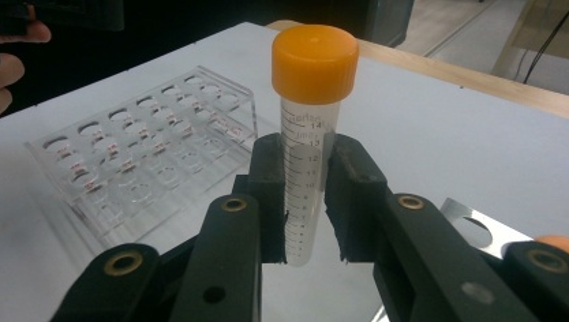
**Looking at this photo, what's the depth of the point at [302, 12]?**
~133.8 centimeters

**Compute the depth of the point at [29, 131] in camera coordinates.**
~33.5 centimeters

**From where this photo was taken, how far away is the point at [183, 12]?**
~82.1 centimeters

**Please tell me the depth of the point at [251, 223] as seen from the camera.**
~6.1 centimeters

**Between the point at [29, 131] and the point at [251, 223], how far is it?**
~39.7 centimeters

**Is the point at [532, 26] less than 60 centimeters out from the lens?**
nope

